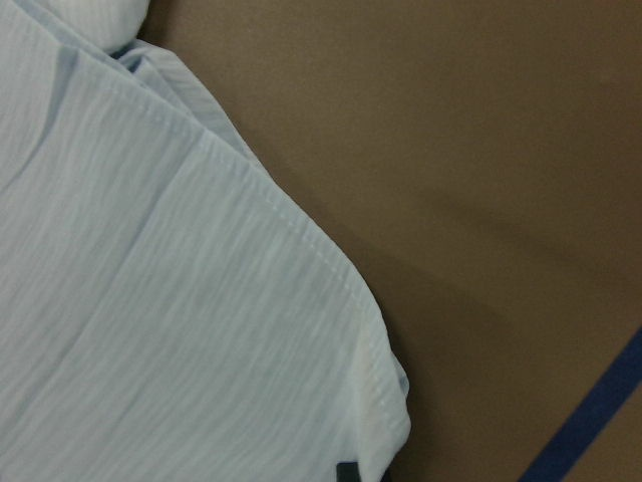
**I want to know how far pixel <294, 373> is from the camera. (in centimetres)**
The camera is 16.6 centimetres from pixel <294, 373>.

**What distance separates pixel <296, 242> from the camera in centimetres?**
Approximately 16.8 centimetres.

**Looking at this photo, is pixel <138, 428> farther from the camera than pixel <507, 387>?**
yes

